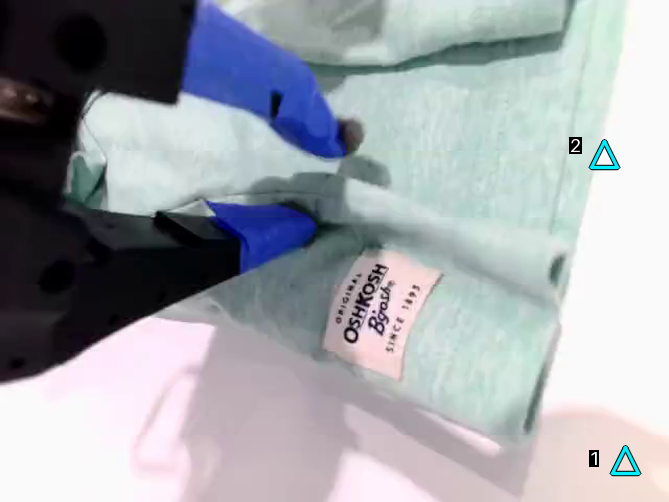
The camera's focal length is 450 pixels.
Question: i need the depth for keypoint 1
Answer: 8.0 centimetres, roughly.

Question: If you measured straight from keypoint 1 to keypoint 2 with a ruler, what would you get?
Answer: Estimated: 6.1 centimetres.

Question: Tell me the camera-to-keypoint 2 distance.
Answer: I'd estimate 8.8 centimetres.

